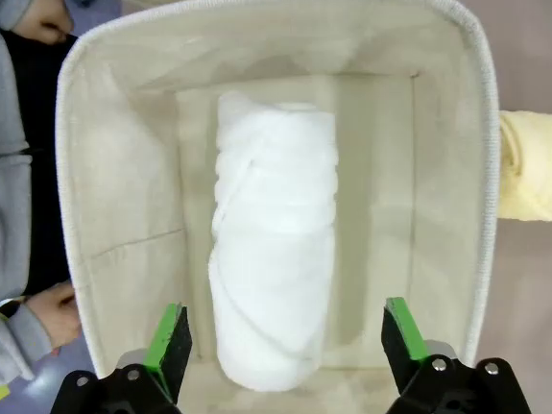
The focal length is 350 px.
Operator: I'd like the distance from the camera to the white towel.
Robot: Looks like 22.0 cm.
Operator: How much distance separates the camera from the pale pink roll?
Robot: This photo doesn't show any pale pink roll.
